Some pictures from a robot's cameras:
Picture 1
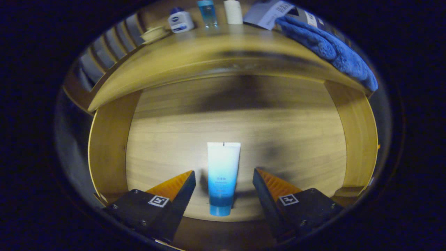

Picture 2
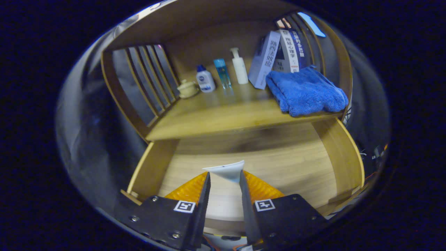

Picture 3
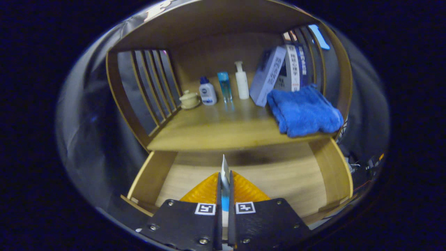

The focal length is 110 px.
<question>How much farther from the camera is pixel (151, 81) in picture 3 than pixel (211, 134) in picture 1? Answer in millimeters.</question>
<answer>117 mm.</answer>
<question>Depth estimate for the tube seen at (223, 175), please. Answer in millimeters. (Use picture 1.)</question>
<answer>133 mm.</answer>
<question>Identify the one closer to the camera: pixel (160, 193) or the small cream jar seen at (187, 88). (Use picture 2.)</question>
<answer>Pixel (160, 193).</answer>
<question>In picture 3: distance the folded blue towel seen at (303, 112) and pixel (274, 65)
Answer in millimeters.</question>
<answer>192 mm.</answer>
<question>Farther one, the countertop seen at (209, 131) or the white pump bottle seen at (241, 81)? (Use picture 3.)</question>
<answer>The white pump bottle.</answer>
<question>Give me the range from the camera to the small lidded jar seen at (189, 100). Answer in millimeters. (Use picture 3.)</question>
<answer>435 mm.</answer>
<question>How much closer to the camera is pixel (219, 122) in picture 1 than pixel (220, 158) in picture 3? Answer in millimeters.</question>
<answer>167 mm.</answer>
